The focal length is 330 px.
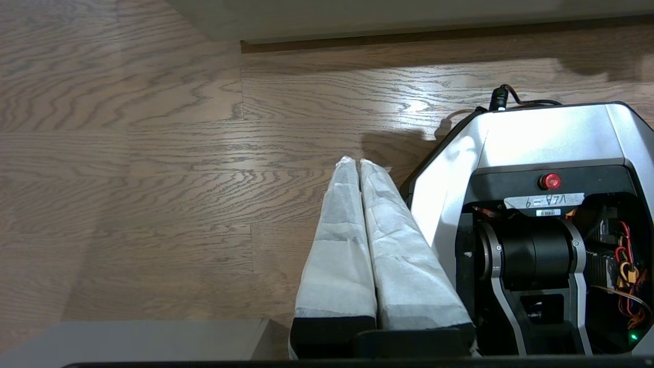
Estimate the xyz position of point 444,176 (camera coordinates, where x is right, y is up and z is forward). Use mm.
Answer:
(201, 21, 567)

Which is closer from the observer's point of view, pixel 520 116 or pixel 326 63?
pixel 520 116

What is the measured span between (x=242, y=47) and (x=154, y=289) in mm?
663

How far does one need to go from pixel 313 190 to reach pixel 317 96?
0.231 metres

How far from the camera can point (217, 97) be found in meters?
0.832

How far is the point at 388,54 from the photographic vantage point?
2.620 feet

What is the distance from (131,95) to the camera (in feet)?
2.754

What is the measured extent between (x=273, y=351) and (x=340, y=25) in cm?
81.4

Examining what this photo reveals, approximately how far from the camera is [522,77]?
2.580ft

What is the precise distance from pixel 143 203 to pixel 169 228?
0.303ft

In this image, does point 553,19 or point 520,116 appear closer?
point 520,116

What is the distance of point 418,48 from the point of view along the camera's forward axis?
2.602 ft

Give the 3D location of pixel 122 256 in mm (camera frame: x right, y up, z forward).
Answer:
(-537, -179, 870)

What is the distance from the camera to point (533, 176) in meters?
0.556

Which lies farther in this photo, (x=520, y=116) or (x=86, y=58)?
(x=86, y=58)

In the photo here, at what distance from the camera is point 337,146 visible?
0.825m

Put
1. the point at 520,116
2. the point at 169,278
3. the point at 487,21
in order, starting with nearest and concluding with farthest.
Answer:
the point at 520,116 → the point at 487,21 → the point at 169,278

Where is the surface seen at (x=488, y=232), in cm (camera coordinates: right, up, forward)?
(30.4, -8.4, 62.3)

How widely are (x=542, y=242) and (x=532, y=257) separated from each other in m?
0.034

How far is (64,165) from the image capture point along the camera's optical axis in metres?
0.861

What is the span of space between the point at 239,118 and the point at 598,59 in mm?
868

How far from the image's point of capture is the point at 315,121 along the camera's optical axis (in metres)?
0.823

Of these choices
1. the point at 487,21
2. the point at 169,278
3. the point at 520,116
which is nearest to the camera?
the point at 520,116
